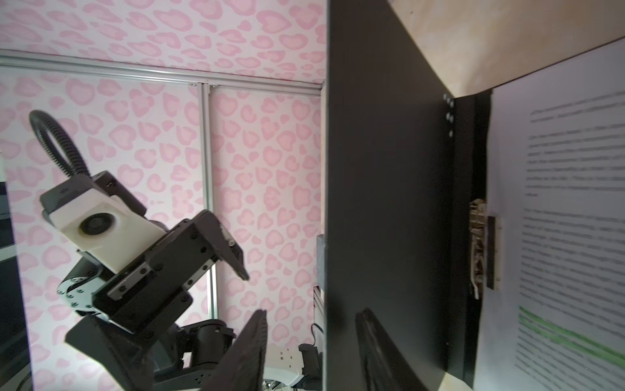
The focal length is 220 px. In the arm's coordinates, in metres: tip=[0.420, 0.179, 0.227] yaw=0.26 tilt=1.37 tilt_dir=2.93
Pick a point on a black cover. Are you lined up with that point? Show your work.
Black cover: pixel (389, 141)
Where the gripper would land if lowered vertically: (342, 316)
Offset right in the image ≈ -0.011 m, ignoring height (the point only appears right of the landing spot because of the viewpoint)
Offset up in the image ≈ 0.076 m
Image right, in the arm's axes = (cos(yaw), sin(yaw)) = (cos(0.26), sin(0.26)) = (0.966, 0.257)
Image up, in the arm's axes = (-sin(yaw), cos(yaw)) = (-0.257, 0.966)
Move = offset right * image right + offset up * image up = -0.011 * (0.966, 0.257) + 0.076 * (-0.257, 0.966) = (-0.030, 0.071) m
Goal = tip + move = (0.420, 0.179) + (-0.030, 0.071) = (0.390, 0.250) m
Distance to move = sqrt((-0.030)^2 + 0.071^2) = 0.077 m
Lined up (within 0.02 m)? 0.077 >= 0.02, so no
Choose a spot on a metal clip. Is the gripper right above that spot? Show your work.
Metal clip: pixel (478, 205)
Where the gripper would land if lowered vertically: (342, 316)
Offset right in the image ≈ -0.094 m, ignoring height (the point only appears right of the landing spot because of the viewpoint)
Offset up in the image ≈ 0.039 m
Image right, in the arm's axes = (cos(yaw), sin(yaw)) = (cos(0.26), sin(0.26)) = (0.966, 0.257)
Image up, in the arm's axes = (-sin(yaw), cos(yaw)) = (-0.257, 0.966)
Move = offset right * image right + offset up * image up = -0.094 * (0.966, 0.257) + 0.039 * (-0.257, 0.966) = (-0.101, 0.014) m
Goal = tip + move = (0.420, 0.179) + (-0.101, 0.014) = (0.319, 0.193) m
Distance to move = sqrt((-0.101)^2 + 0.014^2) = 0.102 m
Lined up (within 0.02 m)? 0.102 >= 0.02, so no
